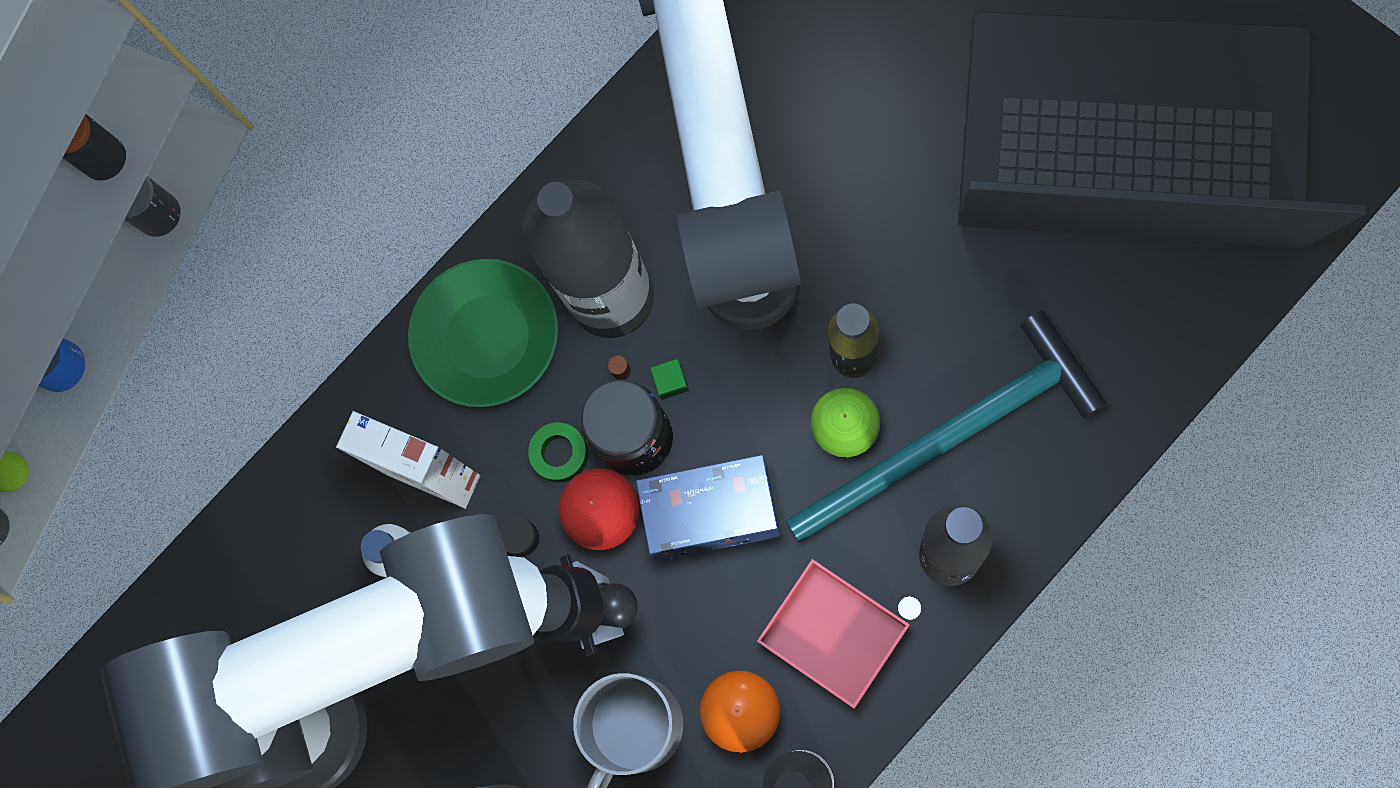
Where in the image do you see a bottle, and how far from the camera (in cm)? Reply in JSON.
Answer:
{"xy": [853, 341], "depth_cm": 151.0}

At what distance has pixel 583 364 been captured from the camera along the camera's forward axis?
5.438 feet

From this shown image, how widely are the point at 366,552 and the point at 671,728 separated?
326mm

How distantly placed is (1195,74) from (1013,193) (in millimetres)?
335

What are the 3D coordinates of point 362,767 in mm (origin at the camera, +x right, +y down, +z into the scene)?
(-329, 364, 1597)

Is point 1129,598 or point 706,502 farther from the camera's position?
point 1129,598

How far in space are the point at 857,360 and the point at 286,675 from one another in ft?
1.992

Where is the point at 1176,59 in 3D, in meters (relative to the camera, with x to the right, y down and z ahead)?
(0.480, -0.337, 1.648)

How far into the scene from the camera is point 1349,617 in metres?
2.286

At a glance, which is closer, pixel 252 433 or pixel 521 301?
pixel 521 301

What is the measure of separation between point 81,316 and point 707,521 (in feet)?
4.674

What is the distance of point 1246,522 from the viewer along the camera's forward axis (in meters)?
2.326

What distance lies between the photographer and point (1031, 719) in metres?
2.300

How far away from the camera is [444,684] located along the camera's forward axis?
63.20 inches

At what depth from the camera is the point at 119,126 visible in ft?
7.843

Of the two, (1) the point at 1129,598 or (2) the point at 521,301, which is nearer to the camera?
(2) the point at 521,301

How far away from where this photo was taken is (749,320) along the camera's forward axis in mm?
1615

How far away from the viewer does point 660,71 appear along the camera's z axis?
5.622 feet
